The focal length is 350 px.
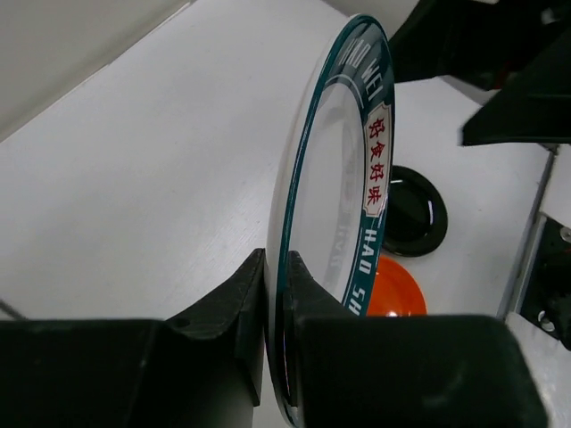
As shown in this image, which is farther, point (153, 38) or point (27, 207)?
point (153, 38)

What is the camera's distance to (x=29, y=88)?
442 millimetres

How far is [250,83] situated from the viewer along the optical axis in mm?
571

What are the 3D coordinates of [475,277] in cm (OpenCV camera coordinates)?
(28.8, 9.0, 53.2)

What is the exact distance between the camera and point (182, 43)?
0.572 m

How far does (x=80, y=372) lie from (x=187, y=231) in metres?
0.443

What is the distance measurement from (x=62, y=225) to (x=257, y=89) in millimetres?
347

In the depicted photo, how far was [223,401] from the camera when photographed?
0.062 metres

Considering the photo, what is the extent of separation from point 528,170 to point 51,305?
0.781 meters

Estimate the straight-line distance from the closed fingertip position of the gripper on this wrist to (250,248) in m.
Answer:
0.324

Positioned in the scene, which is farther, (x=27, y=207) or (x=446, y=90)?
(x=446, y=90)

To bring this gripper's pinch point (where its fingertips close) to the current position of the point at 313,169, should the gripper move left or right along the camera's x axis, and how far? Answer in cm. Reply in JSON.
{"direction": "right", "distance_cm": 2.0}

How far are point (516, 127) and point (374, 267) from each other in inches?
5.21

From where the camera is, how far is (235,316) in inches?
3.10

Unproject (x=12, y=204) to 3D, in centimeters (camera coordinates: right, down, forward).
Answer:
(-33.8, -1.8, 42.3)

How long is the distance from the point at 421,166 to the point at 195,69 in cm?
40.3

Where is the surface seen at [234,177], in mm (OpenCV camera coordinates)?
(-77, -59, 503)

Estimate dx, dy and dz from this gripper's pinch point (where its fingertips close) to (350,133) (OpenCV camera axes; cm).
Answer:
(4.5, -7.0, 7.1)

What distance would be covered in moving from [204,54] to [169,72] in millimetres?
71

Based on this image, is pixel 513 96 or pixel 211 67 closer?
pixel 513 96

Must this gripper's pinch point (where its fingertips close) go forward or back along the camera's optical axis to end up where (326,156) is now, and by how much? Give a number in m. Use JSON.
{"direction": "forward", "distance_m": 0.053}

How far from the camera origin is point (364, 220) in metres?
0.262

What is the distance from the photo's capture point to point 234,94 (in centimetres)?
55.6

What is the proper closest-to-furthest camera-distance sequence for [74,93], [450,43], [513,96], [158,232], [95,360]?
[95,360]
[513,96]
[450,43]
[158,232]
[74,93]

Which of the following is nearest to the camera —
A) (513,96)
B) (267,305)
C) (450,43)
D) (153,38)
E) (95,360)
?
(95,360)

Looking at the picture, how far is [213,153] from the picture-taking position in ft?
1.671

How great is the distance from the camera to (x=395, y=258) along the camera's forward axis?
0.511m
